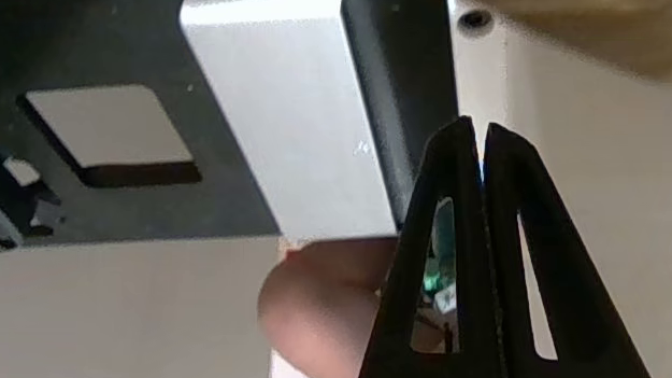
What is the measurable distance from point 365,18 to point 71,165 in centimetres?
15.3

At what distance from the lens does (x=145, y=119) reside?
290mm

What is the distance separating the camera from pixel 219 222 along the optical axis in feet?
1.035

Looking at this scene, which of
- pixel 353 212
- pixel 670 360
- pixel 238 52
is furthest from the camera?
pixel 353 212

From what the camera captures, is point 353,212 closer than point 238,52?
No

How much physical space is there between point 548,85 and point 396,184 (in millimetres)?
121

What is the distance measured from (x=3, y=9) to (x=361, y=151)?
0.408 feet

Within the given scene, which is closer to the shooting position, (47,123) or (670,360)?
(670,360)

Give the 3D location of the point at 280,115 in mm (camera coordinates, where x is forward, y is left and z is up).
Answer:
(248, 19, 26)

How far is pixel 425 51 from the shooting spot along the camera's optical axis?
0.761 ft

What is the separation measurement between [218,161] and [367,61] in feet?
0.268

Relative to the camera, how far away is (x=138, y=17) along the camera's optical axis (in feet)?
0.746

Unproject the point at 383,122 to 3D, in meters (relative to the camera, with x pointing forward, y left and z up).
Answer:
(0.250, -0.017, 0.024)

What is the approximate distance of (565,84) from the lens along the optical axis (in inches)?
6.27

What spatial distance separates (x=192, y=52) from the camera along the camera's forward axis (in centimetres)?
23.5

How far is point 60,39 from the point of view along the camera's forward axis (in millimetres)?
241

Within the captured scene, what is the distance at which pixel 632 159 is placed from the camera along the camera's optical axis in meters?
0.144

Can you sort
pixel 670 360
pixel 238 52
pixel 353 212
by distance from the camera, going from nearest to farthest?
pixel 670 360 → pixel 238 52 → pixel 353 212

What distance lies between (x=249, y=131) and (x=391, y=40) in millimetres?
65

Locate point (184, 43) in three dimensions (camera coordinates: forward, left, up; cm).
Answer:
(23.2, 4.8, 4.7)

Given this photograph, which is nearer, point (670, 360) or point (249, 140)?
point (670, 360)

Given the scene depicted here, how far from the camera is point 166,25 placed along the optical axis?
0.748 ft

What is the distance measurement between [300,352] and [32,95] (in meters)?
0.621
